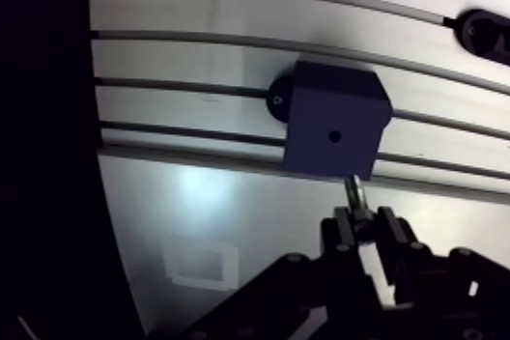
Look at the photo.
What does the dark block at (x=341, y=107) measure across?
around 7.4 cm
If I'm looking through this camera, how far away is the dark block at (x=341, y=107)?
around 27.2 cm
